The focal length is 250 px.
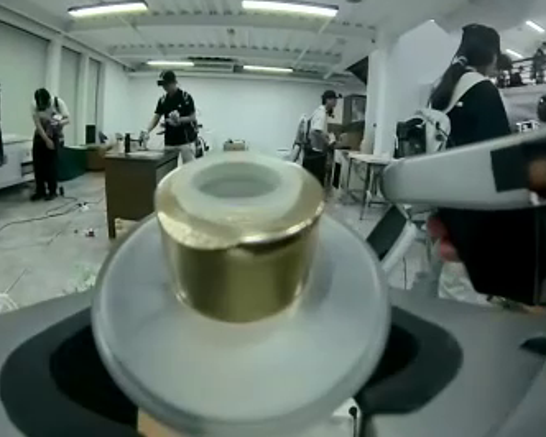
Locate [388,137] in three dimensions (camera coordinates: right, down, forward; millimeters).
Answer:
(1784, -1157, 3532)

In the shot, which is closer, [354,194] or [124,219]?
[124,219]

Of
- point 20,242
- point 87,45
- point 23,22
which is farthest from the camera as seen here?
point 87,45

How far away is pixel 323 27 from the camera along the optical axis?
3021 mm

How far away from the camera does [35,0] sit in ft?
5.08

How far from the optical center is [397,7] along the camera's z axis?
2456 millimetres

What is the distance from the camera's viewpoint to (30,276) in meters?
1.17

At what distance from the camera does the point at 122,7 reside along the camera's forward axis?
189.5cm

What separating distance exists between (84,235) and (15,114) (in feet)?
8.90

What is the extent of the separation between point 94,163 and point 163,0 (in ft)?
10.52

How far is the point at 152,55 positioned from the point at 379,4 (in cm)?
439.3

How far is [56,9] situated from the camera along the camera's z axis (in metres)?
1.92

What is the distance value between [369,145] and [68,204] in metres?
4.63

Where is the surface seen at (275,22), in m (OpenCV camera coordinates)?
(0.140, -2.921, 3.020)

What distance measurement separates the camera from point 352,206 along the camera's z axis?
3756 millimetres

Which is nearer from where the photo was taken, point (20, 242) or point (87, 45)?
point (20, 242)

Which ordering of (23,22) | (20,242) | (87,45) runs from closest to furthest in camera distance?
(20,242), (23,22), (87,45)

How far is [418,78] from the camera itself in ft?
12.96

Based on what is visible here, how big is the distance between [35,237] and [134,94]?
4.30m

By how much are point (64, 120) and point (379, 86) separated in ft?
14.57

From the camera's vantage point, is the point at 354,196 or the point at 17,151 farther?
the point at 354,196

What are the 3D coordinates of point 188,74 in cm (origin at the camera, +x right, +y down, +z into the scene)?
(-177.4, -307.1, 451.4)

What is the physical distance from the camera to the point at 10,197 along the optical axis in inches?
81.63
